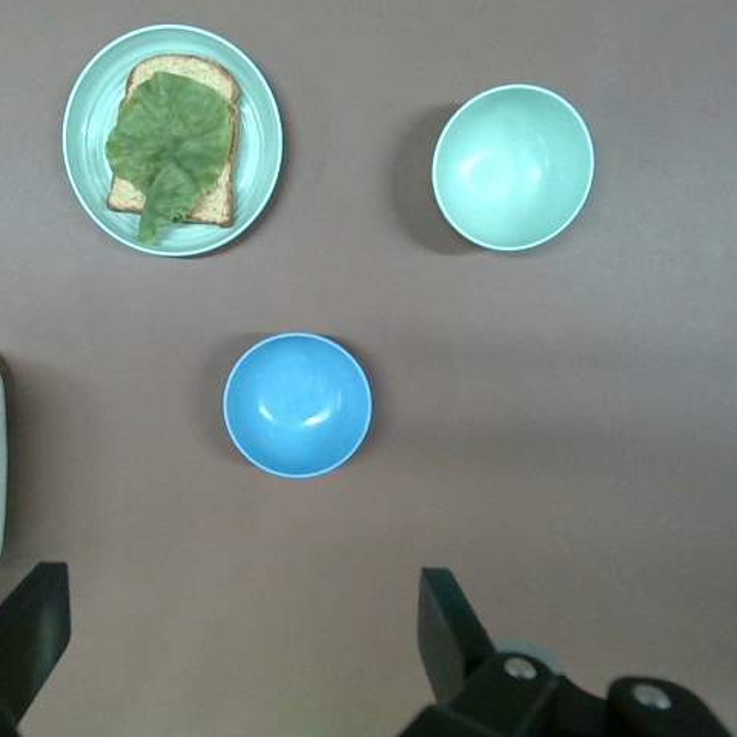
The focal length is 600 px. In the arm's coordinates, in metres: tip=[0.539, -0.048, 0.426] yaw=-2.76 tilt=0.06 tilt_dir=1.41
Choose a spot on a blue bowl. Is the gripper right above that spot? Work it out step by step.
Blue bowl: at (297, 395)
Going straight down, the gripper lands at: (286, 376)
Gap right in the picture ≈ 0.010 m
Gap up in the picture ≈ -0.019 m
Picture right, in the arm's axes = (cos(yaw), sin(yaw)) = (cos(-2.76), sin(-2.76)) = (-0.928, -0.372)
Picture up, in the arm's axes = (-sin(yaw), cos(yaw)) = (0.372, -0.928)
Move = gap right × picture right + gap up × picture up = 0.010 × (-0.928, -0.372) + (-0.019) × (0.372, -0.928) = (-0.016, 0.014) m
Goal = tip + move = (0.539, -0.048) + (-0.016, 0.014) = (0.523, -0.034) m
Distance to move = √((-0.016)² + 0.014²) = 0.021 m
Lined up (within 0.02 m)? 0.021 ≥ 0.02, so no
